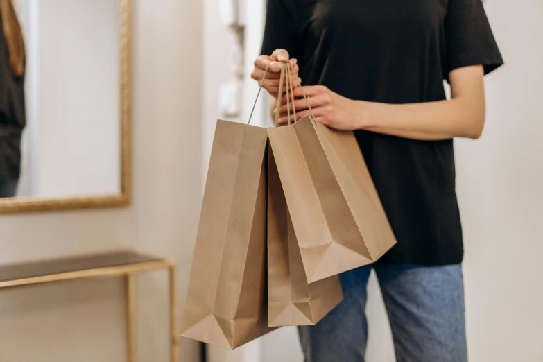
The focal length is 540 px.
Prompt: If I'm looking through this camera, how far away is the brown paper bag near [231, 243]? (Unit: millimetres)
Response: 852 millimetres

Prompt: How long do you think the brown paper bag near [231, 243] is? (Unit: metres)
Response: 0.350 metres

